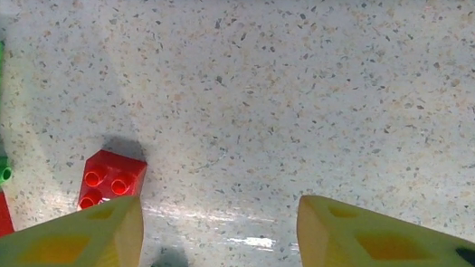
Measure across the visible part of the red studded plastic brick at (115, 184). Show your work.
Physical size ≈ 3.3 cm
Edges: (83, 176), (140, 190)
Apparent size = √((140 − 83)² + (190 − 176)²) = 59 px
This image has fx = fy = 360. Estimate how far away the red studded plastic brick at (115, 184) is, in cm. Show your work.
Distance = focal length × physical size / apparent size = 360 × 3.3 / 59 = 20.1 cm
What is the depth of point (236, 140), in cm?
21.0
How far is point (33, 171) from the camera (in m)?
0.23
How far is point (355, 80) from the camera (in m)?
0.20
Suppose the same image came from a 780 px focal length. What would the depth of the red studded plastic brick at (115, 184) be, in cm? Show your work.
Distance = focal length × physical size / apparent size = 780 × 3.3 / 59 = 43.6 cm
